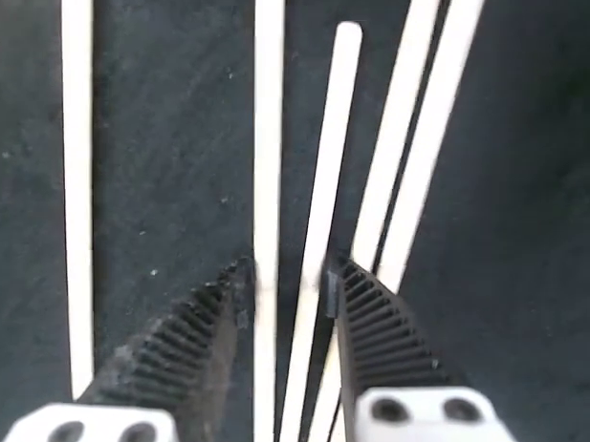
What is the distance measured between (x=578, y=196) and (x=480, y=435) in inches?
3.32

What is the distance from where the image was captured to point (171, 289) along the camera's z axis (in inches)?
5.12

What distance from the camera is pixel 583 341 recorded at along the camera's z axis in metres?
0.144

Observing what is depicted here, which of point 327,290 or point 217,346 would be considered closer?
point 217,346

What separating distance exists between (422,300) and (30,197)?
0.117 meters

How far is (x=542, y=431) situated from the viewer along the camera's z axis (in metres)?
0.159

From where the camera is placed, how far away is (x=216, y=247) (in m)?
0.125

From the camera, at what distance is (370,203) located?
0.122 meters

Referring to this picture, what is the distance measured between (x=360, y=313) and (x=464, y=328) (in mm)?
54

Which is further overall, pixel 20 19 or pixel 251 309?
pixel 251 309

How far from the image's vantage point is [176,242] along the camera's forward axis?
4.88 inches

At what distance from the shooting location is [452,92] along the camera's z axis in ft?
0.364

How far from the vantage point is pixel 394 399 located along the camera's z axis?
7.9cm

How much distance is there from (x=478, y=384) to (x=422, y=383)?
0.077 meters

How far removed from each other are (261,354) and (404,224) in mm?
62

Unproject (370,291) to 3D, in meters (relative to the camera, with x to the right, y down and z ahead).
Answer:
(0.019, 0.018, 0.109)

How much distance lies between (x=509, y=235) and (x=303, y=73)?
7.6 centimetres

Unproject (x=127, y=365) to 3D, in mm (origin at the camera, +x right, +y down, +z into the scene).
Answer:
(-34, 29, 88)

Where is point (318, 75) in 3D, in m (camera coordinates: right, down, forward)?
(0.006, -0.036, 0.108)

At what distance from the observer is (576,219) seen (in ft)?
0.418
